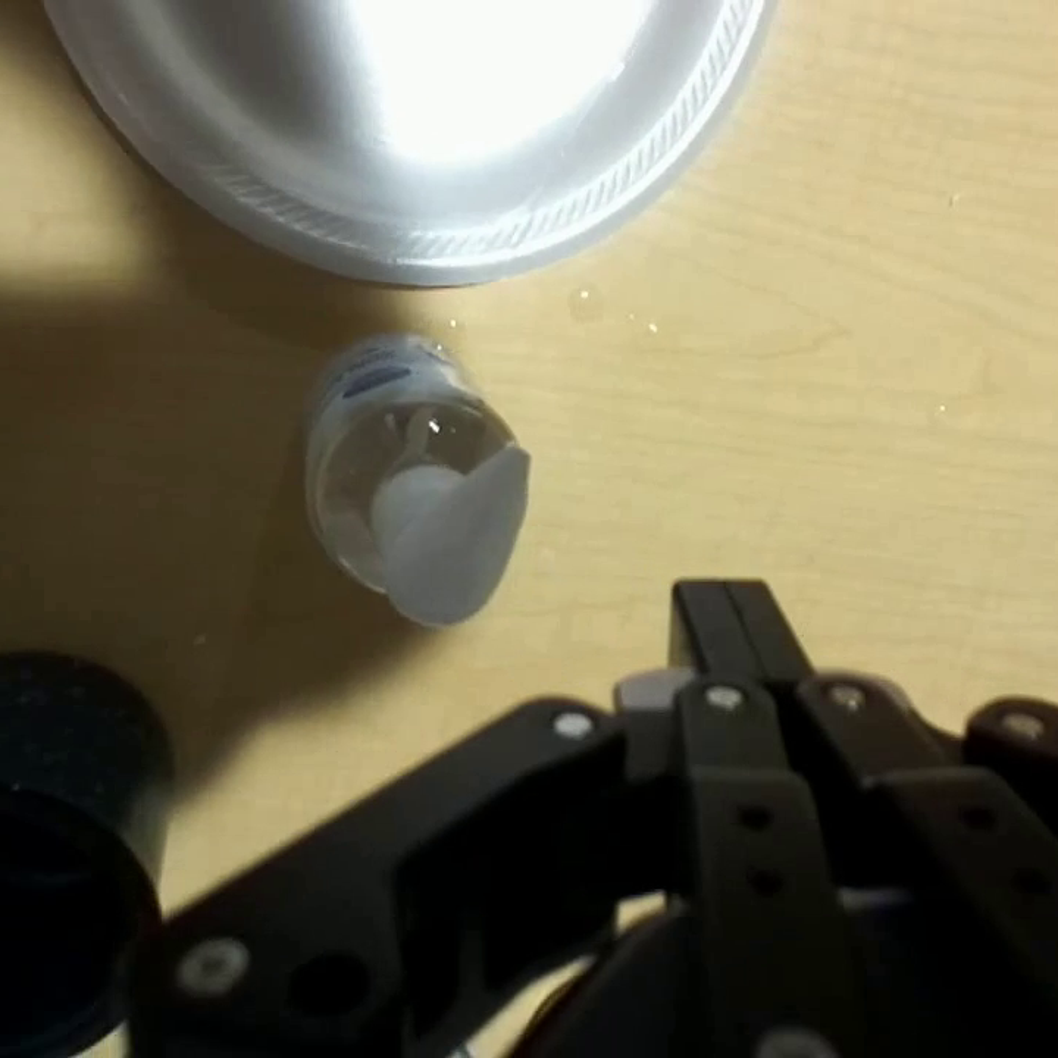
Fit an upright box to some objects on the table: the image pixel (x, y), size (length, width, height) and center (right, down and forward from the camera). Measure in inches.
- clear plastic bottle: [418, 488], [2.0, 1.8, 5.5], [-1.5, -1.0, 11.8] in

